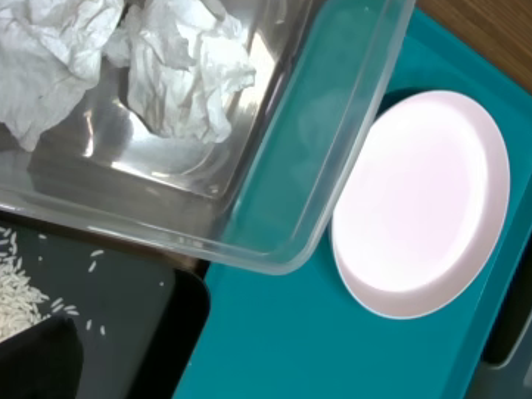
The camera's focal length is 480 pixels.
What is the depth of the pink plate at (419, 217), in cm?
39.1
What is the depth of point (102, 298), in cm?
29.2
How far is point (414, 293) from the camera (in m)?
0.420
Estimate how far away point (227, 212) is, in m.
0.319
